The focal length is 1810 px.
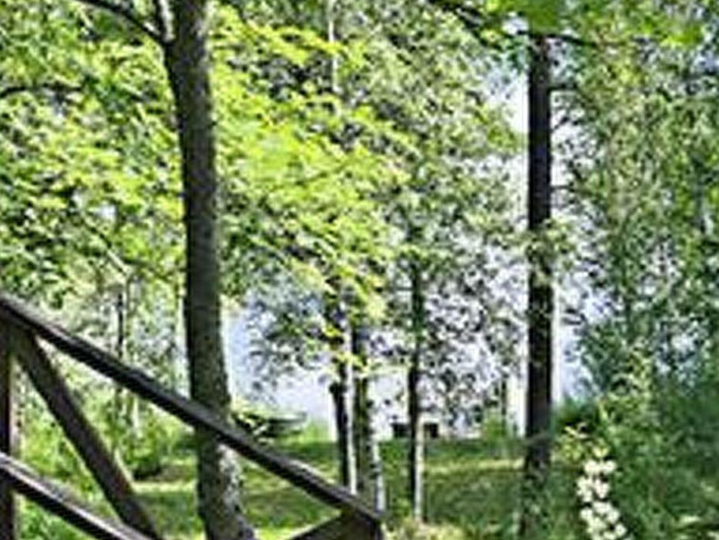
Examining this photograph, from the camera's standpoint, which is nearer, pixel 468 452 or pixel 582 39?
pixel 582 39

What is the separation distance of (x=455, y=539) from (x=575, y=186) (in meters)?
3.68

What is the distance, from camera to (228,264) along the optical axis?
10088mm

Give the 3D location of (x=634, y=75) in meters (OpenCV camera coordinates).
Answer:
(2.52, -1.78, 16.62)

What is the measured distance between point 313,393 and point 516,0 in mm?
23125

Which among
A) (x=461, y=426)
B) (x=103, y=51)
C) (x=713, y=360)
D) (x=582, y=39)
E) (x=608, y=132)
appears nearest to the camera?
(x=582, y=39)

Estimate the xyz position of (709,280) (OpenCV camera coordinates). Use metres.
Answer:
(2.27, 0.07, 11.73)

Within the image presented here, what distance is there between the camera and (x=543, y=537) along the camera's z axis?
12.4m

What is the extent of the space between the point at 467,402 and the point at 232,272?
8554mm

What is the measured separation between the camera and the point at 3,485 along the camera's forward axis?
409 cm

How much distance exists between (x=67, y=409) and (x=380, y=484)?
11.6 meters

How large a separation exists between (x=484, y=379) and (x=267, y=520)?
2785 millimetres

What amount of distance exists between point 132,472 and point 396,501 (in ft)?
11.2

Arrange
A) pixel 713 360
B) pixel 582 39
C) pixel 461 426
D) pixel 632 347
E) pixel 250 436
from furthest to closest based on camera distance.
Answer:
1. pixel 461 426
2. pixel 632 347
3. pixel 713 360
4. pixel 582 39
5. pixel 250 436

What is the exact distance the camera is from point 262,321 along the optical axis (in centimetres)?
1938

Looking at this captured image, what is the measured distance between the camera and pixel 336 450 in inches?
908

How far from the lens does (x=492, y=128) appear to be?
16.2 metres

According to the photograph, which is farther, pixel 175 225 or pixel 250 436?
pixel 175 225

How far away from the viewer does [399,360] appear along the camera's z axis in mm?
17695

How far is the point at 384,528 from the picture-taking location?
4.03 m

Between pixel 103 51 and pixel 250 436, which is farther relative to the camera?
pixel 103 51

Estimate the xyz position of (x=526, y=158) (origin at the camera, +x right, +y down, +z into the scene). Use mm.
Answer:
(1644, -1098, 17825)

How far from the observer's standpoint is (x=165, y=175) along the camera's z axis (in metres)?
8.19
